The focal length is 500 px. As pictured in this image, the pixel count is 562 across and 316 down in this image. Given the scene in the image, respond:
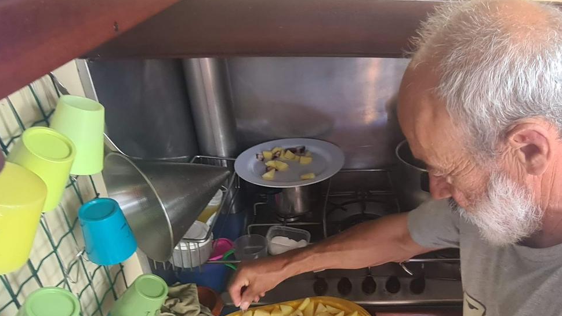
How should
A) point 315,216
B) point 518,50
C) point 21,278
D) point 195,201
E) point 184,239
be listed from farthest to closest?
point 315,216
point 184,239
point 195,201
point 21,278
point 518,50

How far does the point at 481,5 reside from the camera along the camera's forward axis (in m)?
0.74

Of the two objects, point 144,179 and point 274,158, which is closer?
point 144,179

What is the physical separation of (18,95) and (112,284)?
515 mm

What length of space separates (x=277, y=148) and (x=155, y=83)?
42 centimetres

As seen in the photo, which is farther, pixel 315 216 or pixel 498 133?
pixel 315 216

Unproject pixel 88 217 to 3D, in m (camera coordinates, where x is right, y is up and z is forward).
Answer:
(-0.35, -0.11, 0.97)

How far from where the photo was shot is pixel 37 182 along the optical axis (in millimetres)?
591

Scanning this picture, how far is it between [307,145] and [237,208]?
1.01 ft

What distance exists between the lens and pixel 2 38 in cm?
45

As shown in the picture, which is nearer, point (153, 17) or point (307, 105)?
point (153, 17)

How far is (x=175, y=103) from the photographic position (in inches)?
61.9

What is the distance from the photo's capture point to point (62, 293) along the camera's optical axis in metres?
0.82

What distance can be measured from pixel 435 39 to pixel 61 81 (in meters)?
0.76

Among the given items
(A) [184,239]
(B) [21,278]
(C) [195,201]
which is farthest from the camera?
(A) [184,239]

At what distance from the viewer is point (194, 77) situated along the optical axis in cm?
157

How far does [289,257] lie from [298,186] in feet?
0.97

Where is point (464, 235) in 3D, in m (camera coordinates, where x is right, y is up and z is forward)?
(0.38, -0.16, 0.98)

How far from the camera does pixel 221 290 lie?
4.44ft

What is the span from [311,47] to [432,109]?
0.48m

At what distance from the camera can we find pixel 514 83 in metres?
0.65

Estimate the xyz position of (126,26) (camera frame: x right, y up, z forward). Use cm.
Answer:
(-20, 17, 72)

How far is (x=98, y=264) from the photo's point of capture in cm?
106
